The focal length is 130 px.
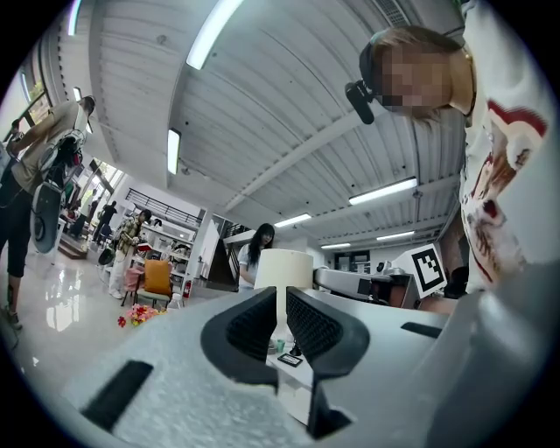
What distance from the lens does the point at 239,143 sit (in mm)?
1981

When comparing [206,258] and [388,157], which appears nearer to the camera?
[388,157]

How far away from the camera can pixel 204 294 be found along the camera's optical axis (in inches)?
138.47

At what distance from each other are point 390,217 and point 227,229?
6946 millimetres

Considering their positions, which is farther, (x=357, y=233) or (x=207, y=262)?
(x=207, y=262)

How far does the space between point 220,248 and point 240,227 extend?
144.6cm

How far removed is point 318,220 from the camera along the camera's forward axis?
3964mm

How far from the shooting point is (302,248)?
210.49 inches

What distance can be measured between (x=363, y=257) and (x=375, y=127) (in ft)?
19.008

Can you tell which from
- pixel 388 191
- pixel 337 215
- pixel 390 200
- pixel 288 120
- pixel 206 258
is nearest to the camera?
pixel 288 120

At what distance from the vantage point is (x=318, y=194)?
2991 mm

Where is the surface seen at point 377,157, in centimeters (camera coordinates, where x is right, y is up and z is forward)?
(160.4, 109.7, 177.0)

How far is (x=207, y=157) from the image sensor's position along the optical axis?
232.7 cm

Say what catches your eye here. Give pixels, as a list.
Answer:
- cup [285,267]

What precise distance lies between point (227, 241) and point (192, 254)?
10.983 feet

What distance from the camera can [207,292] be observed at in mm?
3631

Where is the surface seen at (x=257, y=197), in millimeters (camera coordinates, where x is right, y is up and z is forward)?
(-618, 712, 3457)

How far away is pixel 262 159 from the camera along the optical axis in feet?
7.467
